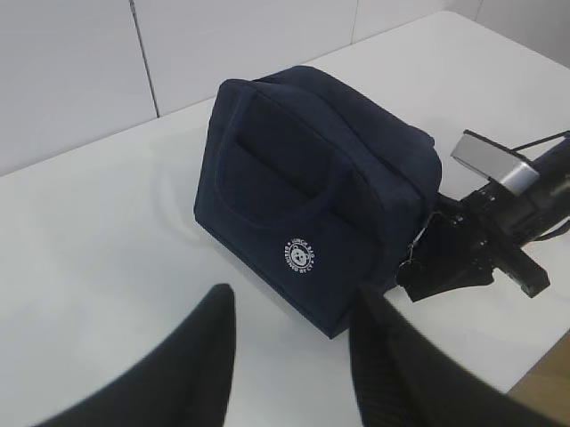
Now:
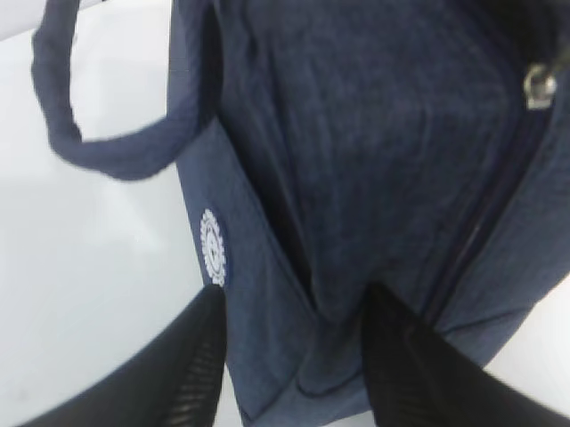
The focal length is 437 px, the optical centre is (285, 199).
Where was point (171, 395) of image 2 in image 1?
on the gripper
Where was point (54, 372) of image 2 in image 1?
[158, 322]
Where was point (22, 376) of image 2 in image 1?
[140, 325]
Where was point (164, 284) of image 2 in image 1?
[213, 278]
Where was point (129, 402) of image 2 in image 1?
on the gripper
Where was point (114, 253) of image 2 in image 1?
[183, 263]
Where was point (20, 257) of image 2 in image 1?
[128, 267]
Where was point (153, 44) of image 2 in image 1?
[192, 150]
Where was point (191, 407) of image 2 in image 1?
on the gripper
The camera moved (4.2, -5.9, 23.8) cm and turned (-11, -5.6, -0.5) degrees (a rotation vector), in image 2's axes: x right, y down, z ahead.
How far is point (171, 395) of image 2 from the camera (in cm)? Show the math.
In image 1: it moves with the camera, so can't triangulate
Depth ~ 7.1 cm
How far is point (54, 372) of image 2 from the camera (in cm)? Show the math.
In image 1: (158, 322)
Lens distortion: small
With the camera's turn undone = (158, 322) rotated by (11, 5.6, 0.5) degrees = (206, 232)
Shift in x = 206 - 54 = 152 px
Pixels from centre = 206 - 285 = -79 px
Depth = (focal length * move right - pixels from centre * move ahead) / shift = (437 * 4.2 - (-79) * 23.8) / 152 = (1835.4 - (-1880.2)) / 152 = 3715.6 / 152 = 24.4 cm
